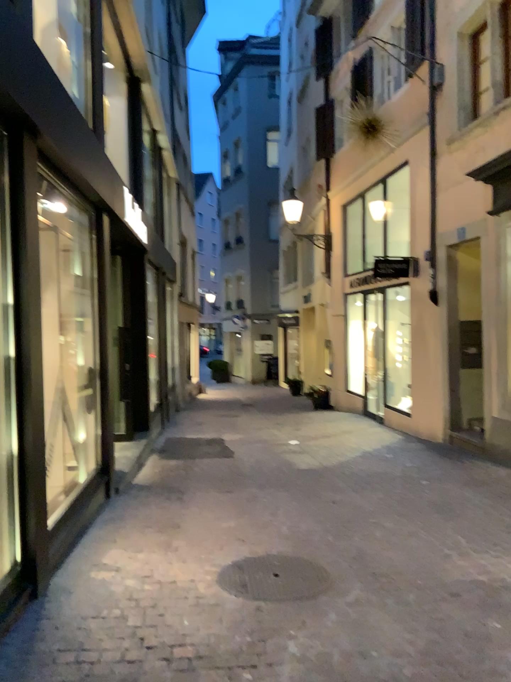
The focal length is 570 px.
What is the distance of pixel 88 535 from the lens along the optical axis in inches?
157

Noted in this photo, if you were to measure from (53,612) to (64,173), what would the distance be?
8.73ft

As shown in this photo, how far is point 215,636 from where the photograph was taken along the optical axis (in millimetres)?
2639

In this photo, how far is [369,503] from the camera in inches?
185

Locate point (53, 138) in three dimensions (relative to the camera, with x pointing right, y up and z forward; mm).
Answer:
(-1162, 1125, 3270)

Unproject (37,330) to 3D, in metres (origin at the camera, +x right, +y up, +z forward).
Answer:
(-1.17, 0.02, 3.06)

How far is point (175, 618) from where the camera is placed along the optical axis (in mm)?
2826

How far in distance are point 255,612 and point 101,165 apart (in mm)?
3011

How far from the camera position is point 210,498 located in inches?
193

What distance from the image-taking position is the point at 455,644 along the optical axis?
2.53m

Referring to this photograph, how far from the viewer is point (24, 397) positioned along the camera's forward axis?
3000 mm

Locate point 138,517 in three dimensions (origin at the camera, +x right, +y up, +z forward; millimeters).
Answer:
(-906, -1430, 4422)

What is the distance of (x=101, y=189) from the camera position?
4035 mm

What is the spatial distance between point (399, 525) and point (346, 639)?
1773 millimetres

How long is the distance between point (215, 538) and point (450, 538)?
1.65 meters

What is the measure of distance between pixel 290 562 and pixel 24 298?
7.21ft

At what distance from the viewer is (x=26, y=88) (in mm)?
2689
